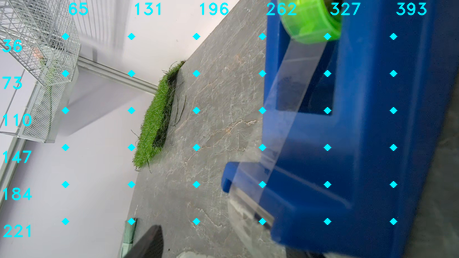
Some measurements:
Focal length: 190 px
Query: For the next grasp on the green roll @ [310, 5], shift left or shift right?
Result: right
